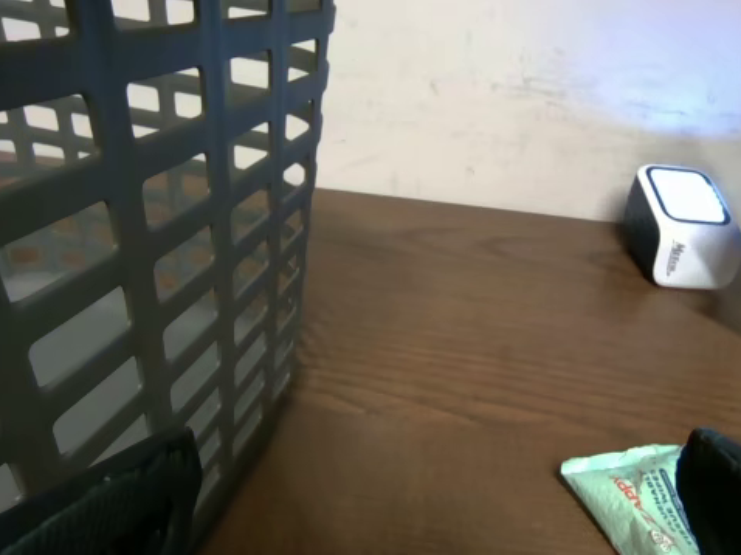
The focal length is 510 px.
Q1. If you spun the picture half a turn, which of the green packet at (623, 482) or the white barcode scanner would sit lower in the frame?
A. the green packet
B. the white barcode scanner
A1. B

Q2. If the camera may only move in a straight line, which of the green packet at (623, 482) or the white barcode scanner is the shorter trip to bump?
A. the green packet
B. the white barcode scanner
A2. A

Q3. Would the centre of the photo get closer to the white barcode scanner if the white barcode scanner were nudged slightly rightward?
A. no
B. yes
A3. A

Q4. When painting this scene from back to front, would the green packet at (623, 482) be painted before the white barcode scanner?
A. yes
B. no
A4. B

Q5. Viewed in portrait after an anticlockwise quarter-turn, does the white barcode scanner lie toward the bottom or top?
A. bottom
B. top
A5. B

Q6. If a pan meant to centre the green packet at (623, 482) went the wrong way, which edge of the view would the green packet at (623, 482) drift toward, left or right?
A. right
B. left
A6. A

